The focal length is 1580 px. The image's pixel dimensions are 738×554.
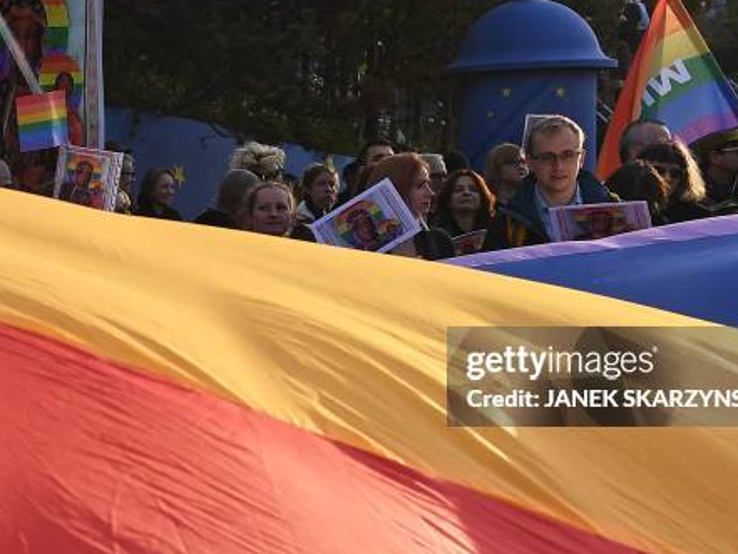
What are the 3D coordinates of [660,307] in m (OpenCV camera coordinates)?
(0.67, 0.07, 3.66)

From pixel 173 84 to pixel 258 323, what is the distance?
13708 mm

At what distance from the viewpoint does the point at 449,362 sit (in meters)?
2.84

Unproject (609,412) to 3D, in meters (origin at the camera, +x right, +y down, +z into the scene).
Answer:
(0.44, 0.25, 2.89)

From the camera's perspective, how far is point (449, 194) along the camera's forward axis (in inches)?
274

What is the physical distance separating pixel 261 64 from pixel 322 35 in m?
2.01

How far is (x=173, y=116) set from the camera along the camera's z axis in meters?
16.2

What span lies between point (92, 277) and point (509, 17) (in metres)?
11.7

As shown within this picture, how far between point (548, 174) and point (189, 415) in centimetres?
306

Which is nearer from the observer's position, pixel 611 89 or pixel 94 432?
pixel 94 432

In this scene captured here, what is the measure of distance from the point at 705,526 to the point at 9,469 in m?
1.19

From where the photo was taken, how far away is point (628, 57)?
81.4 feet

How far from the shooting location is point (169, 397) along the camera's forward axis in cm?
251

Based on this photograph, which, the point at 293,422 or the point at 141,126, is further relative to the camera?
the point at 141,126

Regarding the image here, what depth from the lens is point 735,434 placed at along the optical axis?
9.36 feet

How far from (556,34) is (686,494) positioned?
11436mm

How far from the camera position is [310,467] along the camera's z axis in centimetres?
251

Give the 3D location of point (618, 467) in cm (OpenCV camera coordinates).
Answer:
(44, 34, 281)

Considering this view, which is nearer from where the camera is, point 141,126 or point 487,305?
point 487,305

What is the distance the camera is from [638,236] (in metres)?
4.12

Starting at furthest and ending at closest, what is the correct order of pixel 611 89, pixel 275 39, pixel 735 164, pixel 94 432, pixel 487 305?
pixel 611 89 > pixel 275 39 > pixel 735 164 > pixel 487 305 > pixel 94 432

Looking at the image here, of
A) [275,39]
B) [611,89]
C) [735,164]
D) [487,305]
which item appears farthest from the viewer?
[611,89]

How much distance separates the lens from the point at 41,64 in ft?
28.6
